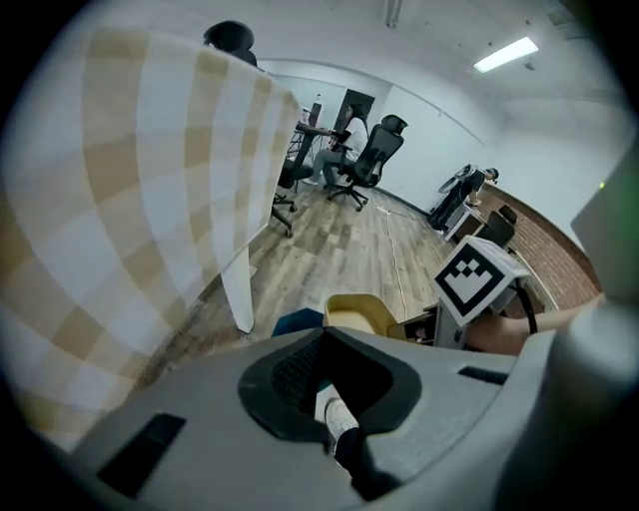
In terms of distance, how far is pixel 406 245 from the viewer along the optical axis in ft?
5.369

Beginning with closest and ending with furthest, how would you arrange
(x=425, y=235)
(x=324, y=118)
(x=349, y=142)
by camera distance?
(x=349, y=142) → (x=425, y=235) → (x=324, y=118)

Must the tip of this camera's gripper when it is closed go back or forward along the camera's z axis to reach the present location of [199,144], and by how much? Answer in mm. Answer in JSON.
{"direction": "back", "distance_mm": 31}

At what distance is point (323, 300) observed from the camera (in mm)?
807

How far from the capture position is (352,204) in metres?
1.976

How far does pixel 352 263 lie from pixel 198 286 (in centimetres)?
102.4

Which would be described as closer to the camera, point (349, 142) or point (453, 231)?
point (349, 142)

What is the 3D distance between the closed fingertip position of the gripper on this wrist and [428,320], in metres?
0.123

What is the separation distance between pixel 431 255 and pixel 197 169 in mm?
2199

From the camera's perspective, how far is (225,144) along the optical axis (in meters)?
0.102

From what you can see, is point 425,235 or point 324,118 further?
point 324,118

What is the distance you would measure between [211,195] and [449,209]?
3.411 m

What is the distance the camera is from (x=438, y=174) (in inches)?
96.58

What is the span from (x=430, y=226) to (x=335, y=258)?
270.7 cm

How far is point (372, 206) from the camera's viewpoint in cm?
218.9

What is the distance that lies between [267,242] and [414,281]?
124.7 cm

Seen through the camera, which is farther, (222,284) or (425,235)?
(425,235)

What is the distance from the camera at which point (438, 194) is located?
2.672m

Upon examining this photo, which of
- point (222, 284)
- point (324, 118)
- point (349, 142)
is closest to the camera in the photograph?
point (222, 284)

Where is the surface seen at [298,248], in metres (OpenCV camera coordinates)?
(-0.166, -0.037, 1.040)

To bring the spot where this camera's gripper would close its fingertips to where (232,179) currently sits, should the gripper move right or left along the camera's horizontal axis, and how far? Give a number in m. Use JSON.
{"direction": "left", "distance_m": 0.104}

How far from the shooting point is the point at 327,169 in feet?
6.313

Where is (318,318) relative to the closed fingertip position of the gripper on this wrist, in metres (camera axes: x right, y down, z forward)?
(-0.020, 0.154, 0.344)

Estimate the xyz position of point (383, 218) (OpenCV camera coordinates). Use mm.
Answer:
(869, -495, 1999)

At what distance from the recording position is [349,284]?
947 mm

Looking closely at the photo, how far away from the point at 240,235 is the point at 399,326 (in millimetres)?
273

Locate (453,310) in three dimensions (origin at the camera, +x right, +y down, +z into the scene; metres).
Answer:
(0.119, 0.052, 0.106)
